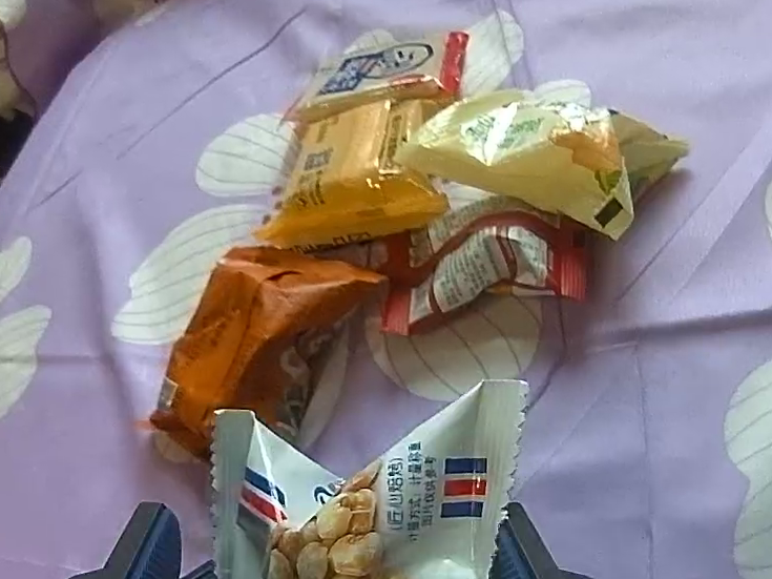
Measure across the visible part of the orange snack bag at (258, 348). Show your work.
True span ≈ 5.6 cm
Edges: (195, 311), (314, 380)
Span in pixels = √((314 - 195)² + (380 - 311)²) = 138 px
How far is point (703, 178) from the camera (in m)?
0.216
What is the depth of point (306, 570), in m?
0.122
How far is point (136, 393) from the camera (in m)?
0.297
